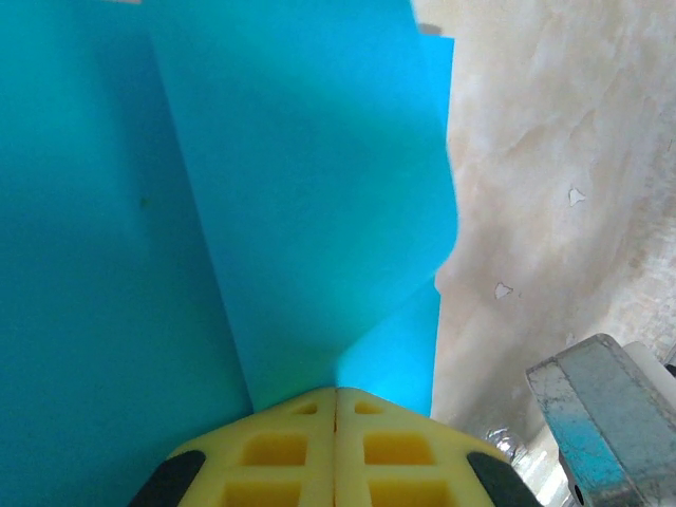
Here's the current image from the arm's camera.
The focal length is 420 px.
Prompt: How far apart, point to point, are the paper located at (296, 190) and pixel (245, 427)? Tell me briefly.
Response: The distance separating the paper located at (296, 190) and pixel (245, 427) is roughly 4.2 centimetres.

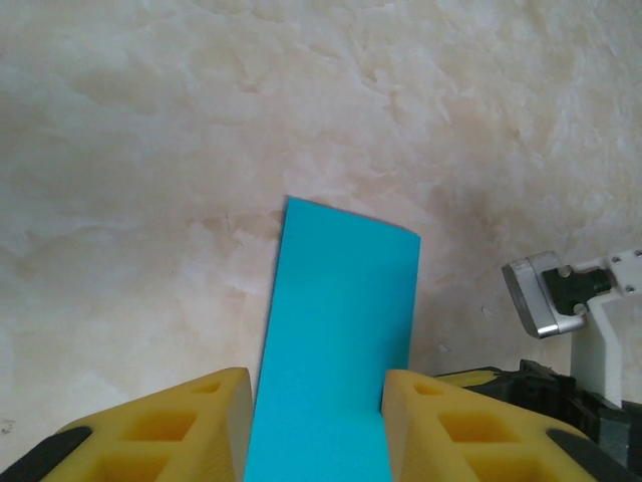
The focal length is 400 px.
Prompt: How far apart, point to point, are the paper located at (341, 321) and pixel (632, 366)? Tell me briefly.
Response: The distance separating the paper located at (341, 321) and pixel (632, 366) is roughly 35.9 centimetres.

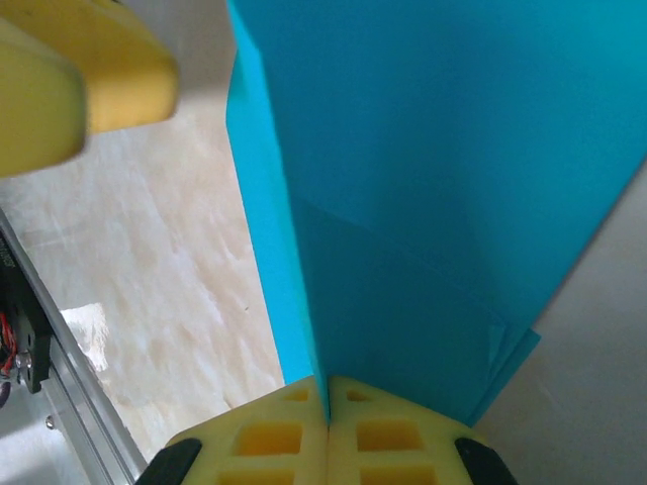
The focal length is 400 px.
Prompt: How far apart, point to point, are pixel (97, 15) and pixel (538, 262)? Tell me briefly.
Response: The distance separating pixel (97, 15) and pixel (538, 262) is roughly 10.8 centimetres.

